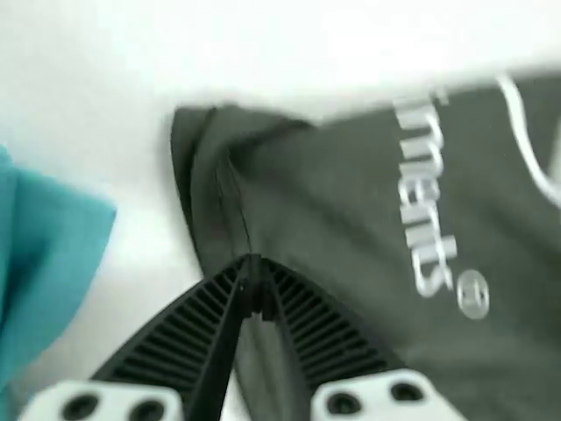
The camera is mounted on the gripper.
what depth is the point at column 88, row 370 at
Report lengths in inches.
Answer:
7.0 inches
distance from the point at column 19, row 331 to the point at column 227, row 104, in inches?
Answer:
4.6 inches
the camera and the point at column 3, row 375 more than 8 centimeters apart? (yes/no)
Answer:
yes
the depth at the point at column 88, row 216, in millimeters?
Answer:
147 millimeters
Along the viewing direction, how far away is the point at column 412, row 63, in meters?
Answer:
0.139 meters
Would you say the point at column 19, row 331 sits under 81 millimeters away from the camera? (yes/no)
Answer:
no
